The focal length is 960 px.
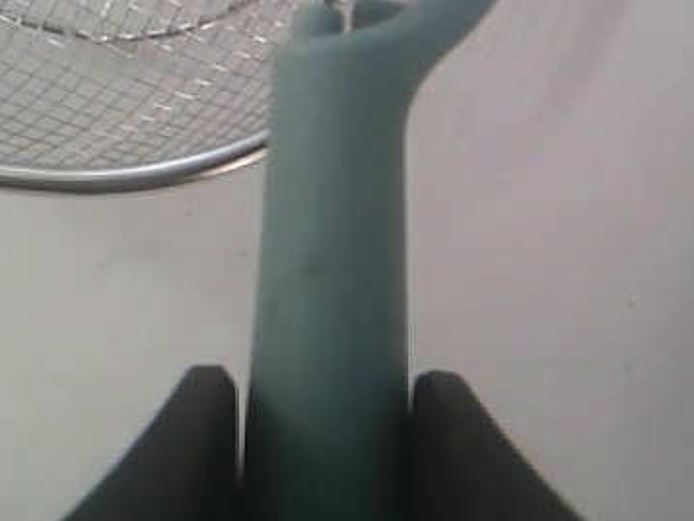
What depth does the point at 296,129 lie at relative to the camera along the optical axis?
117 mm

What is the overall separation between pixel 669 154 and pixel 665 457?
83mm

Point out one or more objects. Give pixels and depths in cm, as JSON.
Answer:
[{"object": "teal-handled metal peeler", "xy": [325, 212], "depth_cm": 11.3}]

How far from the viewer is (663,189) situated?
26.7 cm

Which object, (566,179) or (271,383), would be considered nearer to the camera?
(271,383)

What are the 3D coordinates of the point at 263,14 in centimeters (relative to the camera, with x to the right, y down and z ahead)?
(-2.4, -7.0, 26.9)

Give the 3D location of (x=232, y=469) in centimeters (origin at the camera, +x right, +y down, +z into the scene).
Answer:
(-1.2, 2.2, 10.1)

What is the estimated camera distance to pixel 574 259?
0.27m

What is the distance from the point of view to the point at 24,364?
0.924 ft

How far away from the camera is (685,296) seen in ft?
0.88

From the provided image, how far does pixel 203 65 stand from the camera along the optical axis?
272 millimetres

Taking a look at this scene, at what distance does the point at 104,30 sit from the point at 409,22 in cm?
17.4

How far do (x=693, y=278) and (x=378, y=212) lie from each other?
0.18 meters

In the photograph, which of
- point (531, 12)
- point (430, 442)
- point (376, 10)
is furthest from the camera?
point (531, 12)

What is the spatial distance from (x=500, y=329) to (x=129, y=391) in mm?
108

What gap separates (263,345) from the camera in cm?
11.3

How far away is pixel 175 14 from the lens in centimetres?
27.2

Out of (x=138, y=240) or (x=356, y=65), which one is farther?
(x=138, y=240)
